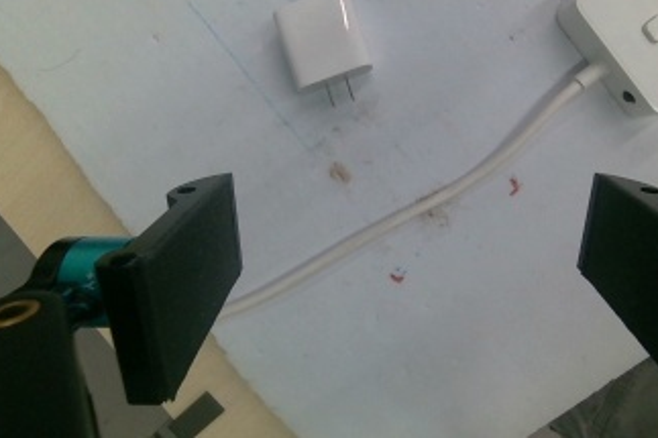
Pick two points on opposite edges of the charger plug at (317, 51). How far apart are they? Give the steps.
True size ≈ 4.7 cm
Edge pixels: (287, 62), (360, 37)
Size in the image = sqrt((360 - 287)^2 + (62 - 37)^2) = 77 px
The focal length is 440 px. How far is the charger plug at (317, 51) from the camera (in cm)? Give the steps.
Distance = focal length * true size / size in the image = 440 * 4.7 / 77 = 26.9 cm
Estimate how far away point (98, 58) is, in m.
0.298
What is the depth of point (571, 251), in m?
0.290
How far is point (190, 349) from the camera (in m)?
0.082
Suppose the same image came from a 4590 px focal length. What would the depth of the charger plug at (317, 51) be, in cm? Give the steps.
Distance = focal length * true size / size in the image = 4590 * 4.7 / 77 = 280.2 cm
